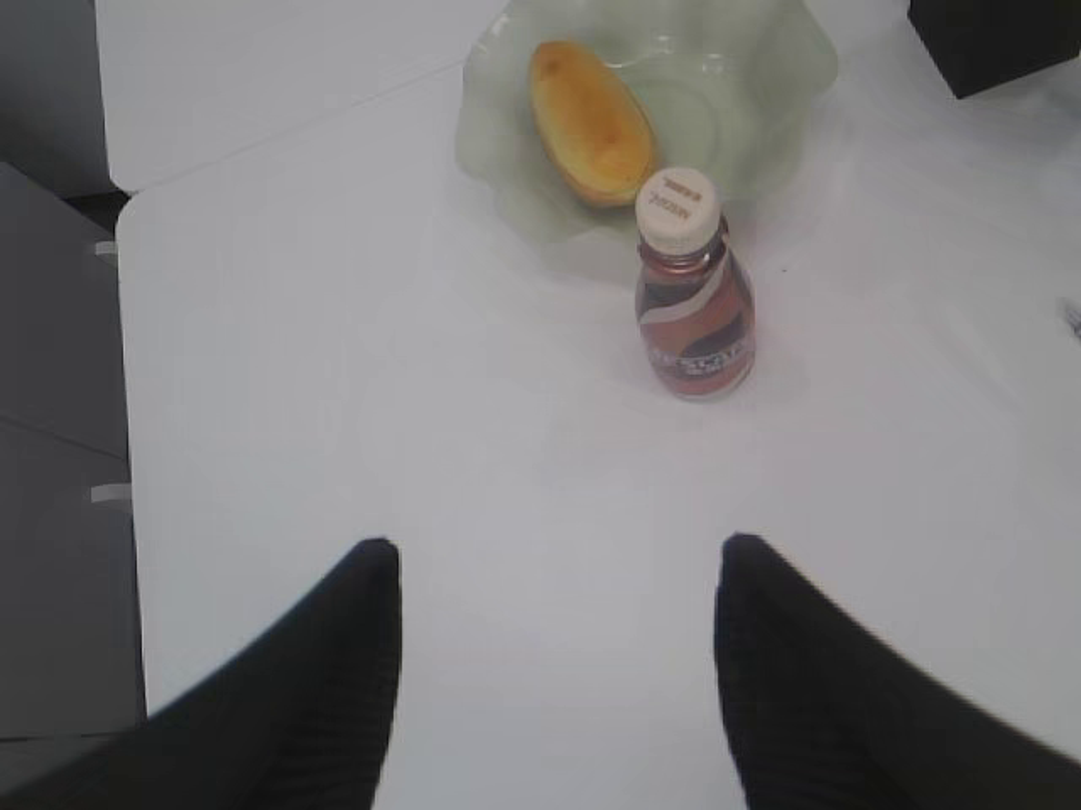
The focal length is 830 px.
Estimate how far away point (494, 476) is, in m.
0.477
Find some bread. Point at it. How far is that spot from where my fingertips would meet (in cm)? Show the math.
Where the fingertips would meet: at (557, 595), depth ≈ 12.0 cm
Bread: at (595, 130), depth ≈ 46.7 cm
Forward = object depth - fingertip depth = 46.7 - 12.0 = 34.7 cm
Right of the fingertips ≈ 2.8 cm
Down from the fingertips ≈ -17.0 cm
Straight-line distance = √(forward² + right² + down²) = √(34.7² + 2.8² + (-17.0)²) = 38.7 cm
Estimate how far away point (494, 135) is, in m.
0.506
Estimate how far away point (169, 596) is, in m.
0.503
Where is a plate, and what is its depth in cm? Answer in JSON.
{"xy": [727, 75], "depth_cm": 52.7}
